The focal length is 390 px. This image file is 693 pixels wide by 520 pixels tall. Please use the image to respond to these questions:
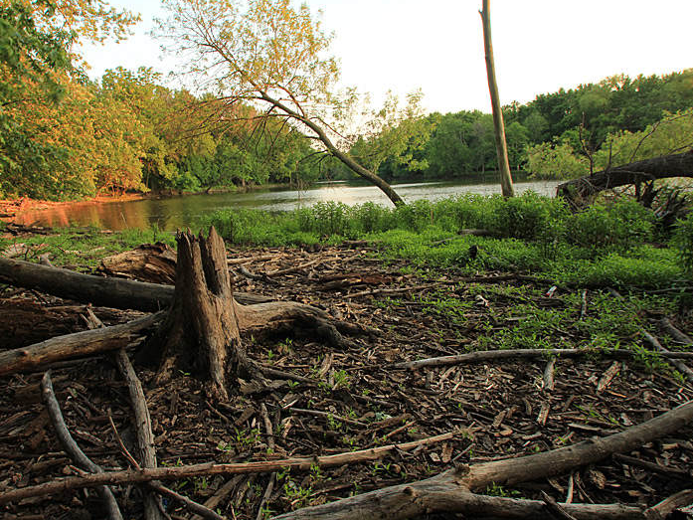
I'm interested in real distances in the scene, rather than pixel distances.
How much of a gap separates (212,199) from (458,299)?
38.5m

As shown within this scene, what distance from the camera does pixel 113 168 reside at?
30063 millimetres

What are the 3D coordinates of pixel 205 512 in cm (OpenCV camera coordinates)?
(-70, 125, 189)

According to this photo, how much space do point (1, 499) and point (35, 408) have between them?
47.3 inches

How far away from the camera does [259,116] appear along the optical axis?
16.7 meters

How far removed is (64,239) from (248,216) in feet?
18.5

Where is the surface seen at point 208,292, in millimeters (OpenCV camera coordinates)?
(-1223, 289, 3375)

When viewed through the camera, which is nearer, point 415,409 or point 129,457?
point 129,457

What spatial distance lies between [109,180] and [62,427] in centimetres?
4214

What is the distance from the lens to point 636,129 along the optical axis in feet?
162

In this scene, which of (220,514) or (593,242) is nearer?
(220,514)

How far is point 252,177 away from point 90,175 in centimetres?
3621

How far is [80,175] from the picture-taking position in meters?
16.2

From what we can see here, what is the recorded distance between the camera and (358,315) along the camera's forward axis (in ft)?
16.2

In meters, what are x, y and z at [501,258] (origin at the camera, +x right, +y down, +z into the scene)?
(2.93, -0.04, 7.43)

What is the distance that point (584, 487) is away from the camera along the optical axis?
226 centimetres

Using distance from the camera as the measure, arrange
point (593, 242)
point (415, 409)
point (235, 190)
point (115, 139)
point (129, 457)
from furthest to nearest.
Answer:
point (235, 190) > point (115, 139) > point (593, 242) > point (415, 409) > point (129, 457)

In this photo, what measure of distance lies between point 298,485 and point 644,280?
5703 mm

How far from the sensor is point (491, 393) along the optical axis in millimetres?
3277

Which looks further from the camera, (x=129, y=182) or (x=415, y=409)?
(x=129, y=182)

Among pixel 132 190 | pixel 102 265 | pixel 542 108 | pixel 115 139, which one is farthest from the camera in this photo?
pixel 542 108

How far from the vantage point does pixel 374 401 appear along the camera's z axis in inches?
123

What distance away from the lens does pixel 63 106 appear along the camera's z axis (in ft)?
53.6
